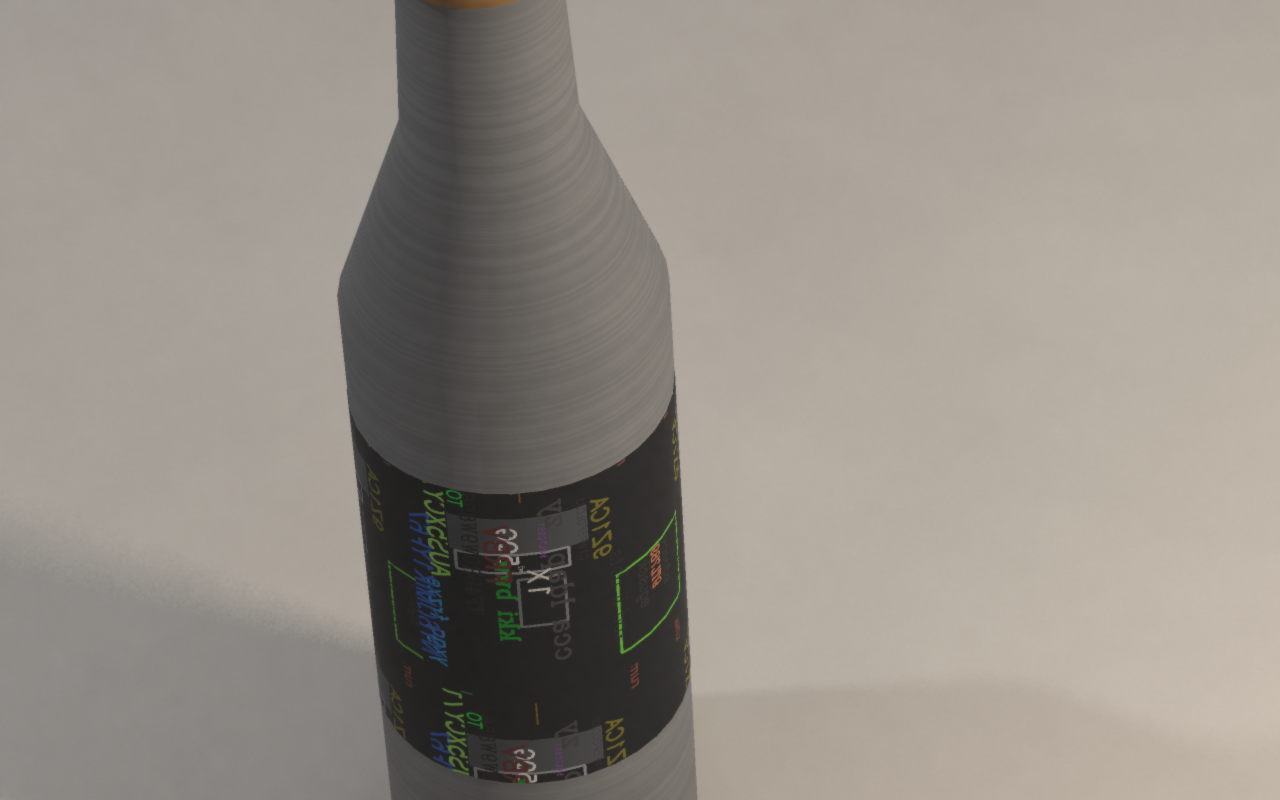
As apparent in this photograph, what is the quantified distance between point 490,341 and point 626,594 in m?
0.07

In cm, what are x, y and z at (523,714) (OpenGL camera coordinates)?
(-2.2, -5.8, -104.1)

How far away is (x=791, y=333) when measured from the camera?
1.20 meters

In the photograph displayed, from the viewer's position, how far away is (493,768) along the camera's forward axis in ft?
3.45

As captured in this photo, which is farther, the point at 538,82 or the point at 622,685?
the point at 622,685

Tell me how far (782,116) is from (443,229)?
29.0 cm

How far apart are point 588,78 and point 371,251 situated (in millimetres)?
284

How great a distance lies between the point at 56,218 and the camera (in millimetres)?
1243

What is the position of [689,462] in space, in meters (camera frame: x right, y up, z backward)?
(0.010, -0.013, -1.175)

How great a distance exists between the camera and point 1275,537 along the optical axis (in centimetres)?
115.1

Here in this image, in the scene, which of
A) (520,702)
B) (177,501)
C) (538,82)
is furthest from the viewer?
(177,501)

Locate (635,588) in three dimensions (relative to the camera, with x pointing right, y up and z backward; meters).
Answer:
(-0.001, -0.035, -1.032)

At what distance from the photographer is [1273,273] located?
121.1 centimetres

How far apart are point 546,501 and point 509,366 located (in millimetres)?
32

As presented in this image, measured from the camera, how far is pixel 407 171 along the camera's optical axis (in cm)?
97.9

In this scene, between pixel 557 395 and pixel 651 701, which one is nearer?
pixel 557 395

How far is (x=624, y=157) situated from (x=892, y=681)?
0.574 feet

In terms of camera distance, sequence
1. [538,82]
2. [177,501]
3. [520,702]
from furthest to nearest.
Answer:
[177,501], [520,702], [538,82]

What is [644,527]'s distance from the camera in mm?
1024

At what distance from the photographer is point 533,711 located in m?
1.04

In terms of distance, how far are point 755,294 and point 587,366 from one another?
0.746 feet

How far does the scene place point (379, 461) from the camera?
1.01m
